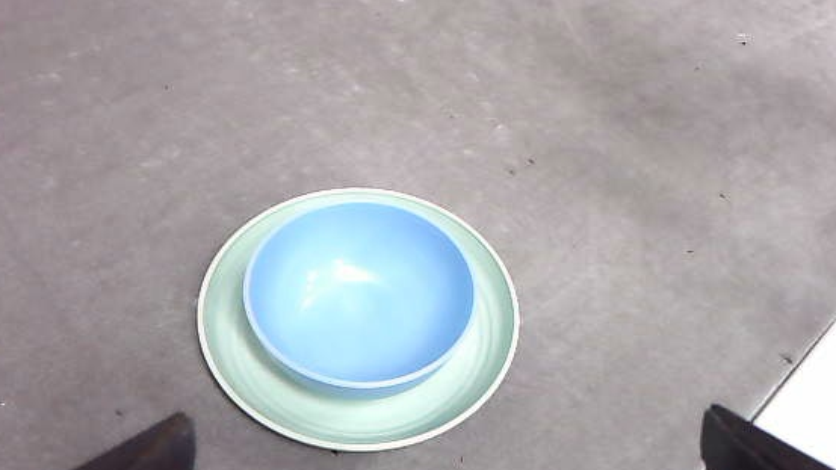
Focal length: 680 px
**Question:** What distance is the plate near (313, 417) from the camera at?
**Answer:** 40.6 cm

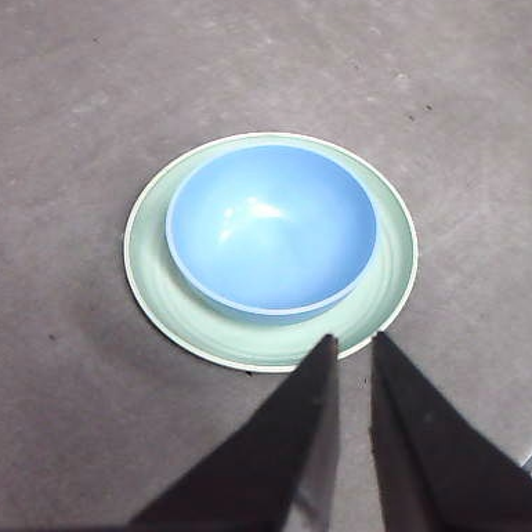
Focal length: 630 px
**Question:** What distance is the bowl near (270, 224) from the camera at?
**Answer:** 47.1 cm

